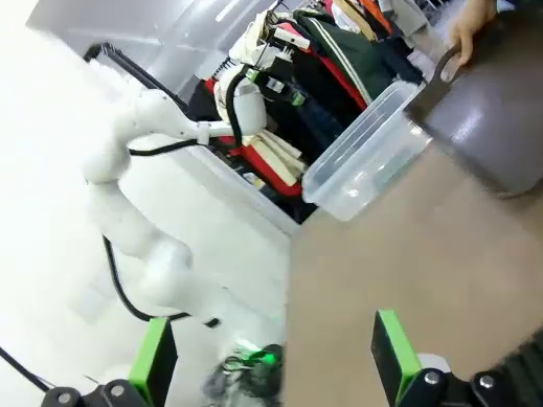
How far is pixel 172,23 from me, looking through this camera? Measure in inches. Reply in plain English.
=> Pixel 172,23 lies at roughly 153.2 inches from the camera.
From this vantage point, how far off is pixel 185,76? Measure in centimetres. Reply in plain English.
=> Pixel 185,76 lies at roughly 595.4 centimetres from the camera.
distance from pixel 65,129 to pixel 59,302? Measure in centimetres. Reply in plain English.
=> From pixel 65,129 to pixel 59,302 it is 126.6 centimetres.
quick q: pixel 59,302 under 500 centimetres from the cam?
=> Yes.
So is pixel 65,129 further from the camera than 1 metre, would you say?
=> Yes.
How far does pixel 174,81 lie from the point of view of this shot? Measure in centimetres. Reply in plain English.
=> Seen from the camera, pixel 174,81 lies at a depth of 556.7 centimetres.
